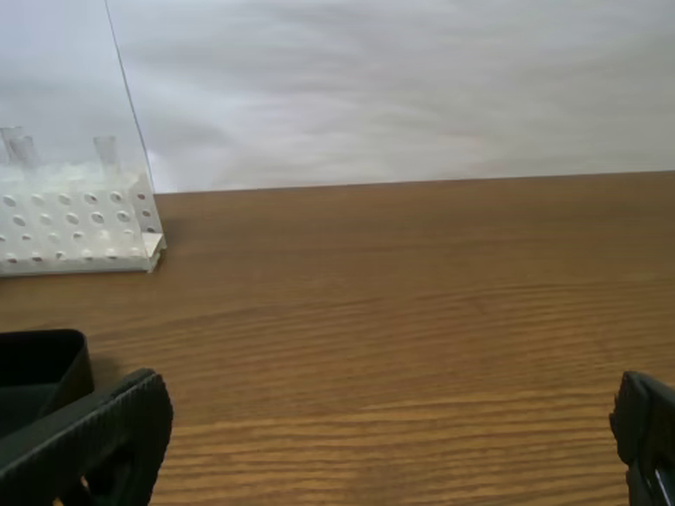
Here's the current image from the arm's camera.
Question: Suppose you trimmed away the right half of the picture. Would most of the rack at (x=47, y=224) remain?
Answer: yes

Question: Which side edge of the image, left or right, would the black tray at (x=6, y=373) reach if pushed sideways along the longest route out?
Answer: right

